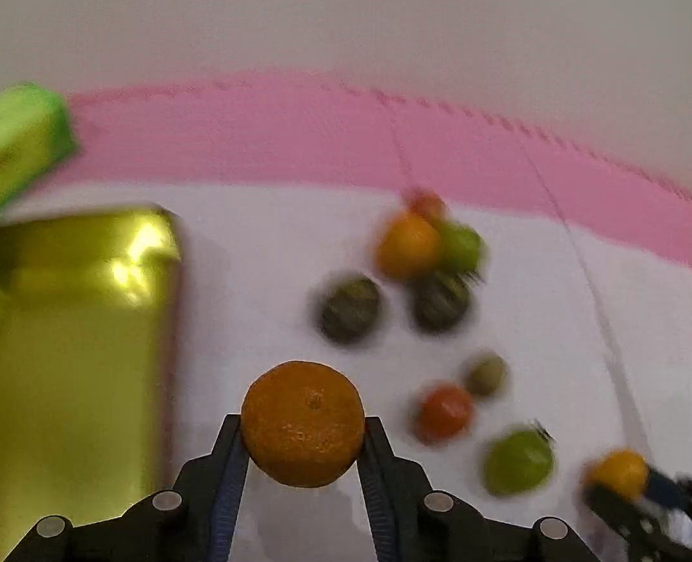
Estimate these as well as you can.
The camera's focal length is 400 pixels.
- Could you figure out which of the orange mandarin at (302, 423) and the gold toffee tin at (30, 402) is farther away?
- Of the orange mandarin at (302, 423) and the gold toffee tin at (30, 402), the more remote from the camera is the gold toffee tin.
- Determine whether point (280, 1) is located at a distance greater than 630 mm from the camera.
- No
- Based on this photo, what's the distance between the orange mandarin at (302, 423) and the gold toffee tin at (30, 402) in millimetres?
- The gold toffee tin at (30, 402) lies at a distance from the orange mandarin at (302, 423) of about 169 mm.
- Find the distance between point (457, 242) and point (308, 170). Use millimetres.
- The vector from point (457, 242) to point (308, 170) has a length of 124 mm.
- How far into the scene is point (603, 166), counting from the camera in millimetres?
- The depth of point (603, 166) is 405 mm.
